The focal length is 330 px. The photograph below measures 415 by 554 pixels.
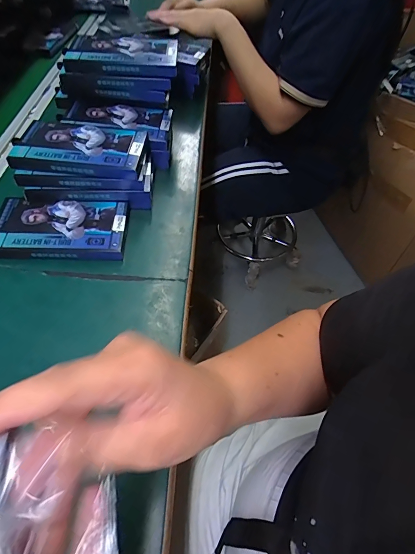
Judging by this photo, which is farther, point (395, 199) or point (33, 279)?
point (395, 199)

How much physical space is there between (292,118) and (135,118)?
1.149 feet

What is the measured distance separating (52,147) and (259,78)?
0.46m

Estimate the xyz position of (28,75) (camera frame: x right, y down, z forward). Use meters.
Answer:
(-0.377, -0.426, 0.702)

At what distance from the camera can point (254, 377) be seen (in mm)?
240

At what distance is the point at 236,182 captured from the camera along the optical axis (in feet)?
3.03

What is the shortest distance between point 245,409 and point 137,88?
0.50 metres

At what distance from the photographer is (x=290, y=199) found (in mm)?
957

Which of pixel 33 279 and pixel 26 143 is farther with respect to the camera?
pixel 26 143

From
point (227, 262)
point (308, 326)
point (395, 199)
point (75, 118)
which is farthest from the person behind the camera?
point (227, 262)

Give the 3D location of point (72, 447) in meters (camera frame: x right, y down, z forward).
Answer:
(-0.061, 0.077, 0.151)

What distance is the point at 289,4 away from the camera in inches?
28.95

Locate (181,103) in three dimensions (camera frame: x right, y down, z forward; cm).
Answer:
(-5.4, -35.9, 69.0)

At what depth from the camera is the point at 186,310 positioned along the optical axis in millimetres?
386

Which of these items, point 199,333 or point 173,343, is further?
point 199,333

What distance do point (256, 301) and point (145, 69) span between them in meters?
0.91

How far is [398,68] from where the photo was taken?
1294 mm

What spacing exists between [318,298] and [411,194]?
475 mm

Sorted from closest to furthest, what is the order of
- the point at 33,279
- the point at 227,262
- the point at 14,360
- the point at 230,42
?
1. the point at 14,360
2. the point at 33,279
3. the point at 230,42
4. the point at 227,262

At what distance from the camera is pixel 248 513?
0.32 meters

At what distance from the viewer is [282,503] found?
308 millimetres

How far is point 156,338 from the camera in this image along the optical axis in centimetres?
36.8

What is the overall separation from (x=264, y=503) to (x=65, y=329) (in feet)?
0.87
